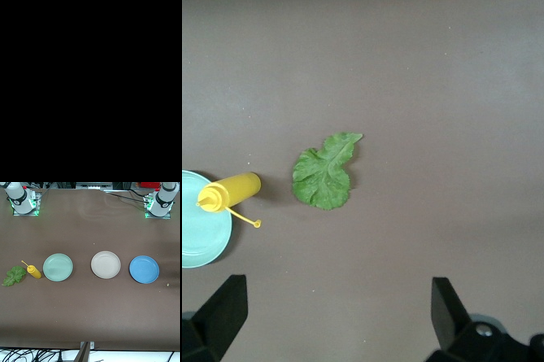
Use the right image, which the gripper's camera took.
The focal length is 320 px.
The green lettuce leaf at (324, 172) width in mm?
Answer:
Approx. 100 millimetres
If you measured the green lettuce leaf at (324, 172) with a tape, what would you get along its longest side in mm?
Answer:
Approx. 141 millimetres
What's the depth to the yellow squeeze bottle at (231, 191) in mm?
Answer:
Approx. 496 millimetres
